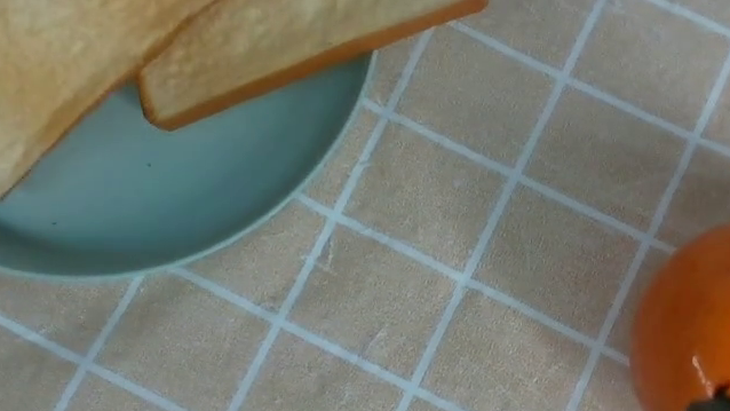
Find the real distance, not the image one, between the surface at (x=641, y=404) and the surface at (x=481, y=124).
10.9 cm
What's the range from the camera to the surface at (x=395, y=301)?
34.6 cm
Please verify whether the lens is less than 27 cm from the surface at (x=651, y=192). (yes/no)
No
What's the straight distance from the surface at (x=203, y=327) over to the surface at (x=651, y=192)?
15.8 cm
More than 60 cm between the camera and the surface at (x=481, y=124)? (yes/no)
No
